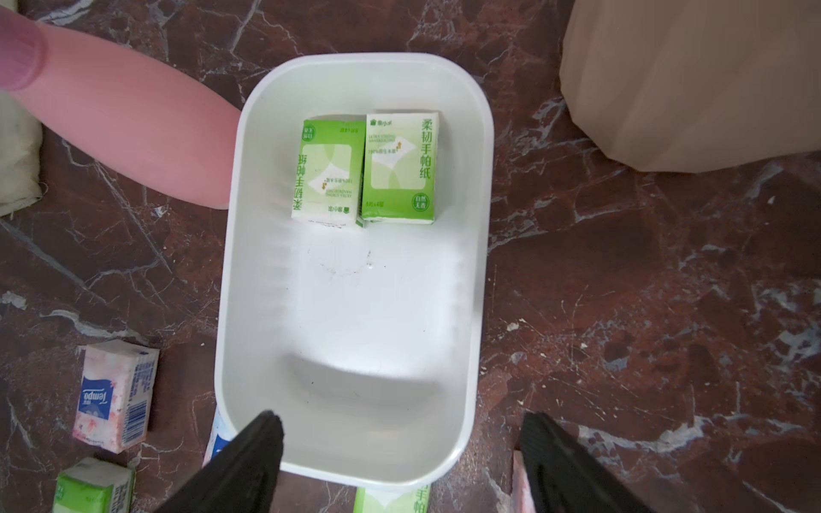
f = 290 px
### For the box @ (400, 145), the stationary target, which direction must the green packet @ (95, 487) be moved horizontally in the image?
Right

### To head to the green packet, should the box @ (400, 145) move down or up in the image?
Down

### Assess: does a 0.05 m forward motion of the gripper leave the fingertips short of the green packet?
Yes

